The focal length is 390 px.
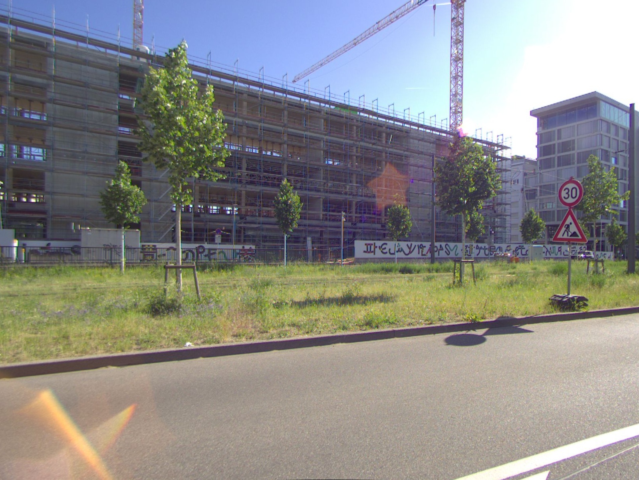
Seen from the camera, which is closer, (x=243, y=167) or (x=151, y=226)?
(x=151, y=226)

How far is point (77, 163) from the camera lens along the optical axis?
126ft

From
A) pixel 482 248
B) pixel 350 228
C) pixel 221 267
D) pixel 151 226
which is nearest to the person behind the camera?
pixel 221 267

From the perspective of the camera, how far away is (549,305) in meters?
8.47

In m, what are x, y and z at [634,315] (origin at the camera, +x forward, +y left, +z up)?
(8.32, -6.86, -1.57)

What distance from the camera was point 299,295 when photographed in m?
11.5

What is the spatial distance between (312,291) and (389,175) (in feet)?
160

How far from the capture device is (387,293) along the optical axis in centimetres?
1130

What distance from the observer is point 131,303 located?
8553mm

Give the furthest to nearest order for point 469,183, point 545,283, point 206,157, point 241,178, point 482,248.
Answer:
1. point 482,248
2. point 241,178
3. point 469,183
4. point 545,283
5. point 206,157

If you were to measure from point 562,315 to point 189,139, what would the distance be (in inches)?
346

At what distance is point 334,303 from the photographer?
9.04m

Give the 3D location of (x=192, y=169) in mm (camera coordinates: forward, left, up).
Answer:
(8962, 2849, 1509)

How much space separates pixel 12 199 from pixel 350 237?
3543cm

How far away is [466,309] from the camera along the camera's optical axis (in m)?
7.98

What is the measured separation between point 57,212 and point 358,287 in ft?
110

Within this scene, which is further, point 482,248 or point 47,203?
point 482,248

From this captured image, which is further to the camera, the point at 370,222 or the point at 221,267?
the point at 370,222

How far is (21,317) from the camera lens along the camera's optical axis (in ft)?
24.9

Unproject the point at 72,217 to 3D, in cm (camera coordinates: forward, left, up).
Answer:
(3837, 2350, 203)

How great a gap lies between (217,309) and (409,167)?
5720cm

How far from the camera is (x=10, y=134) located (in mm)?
36097

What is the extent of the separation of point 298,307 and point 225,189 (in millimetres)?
42852
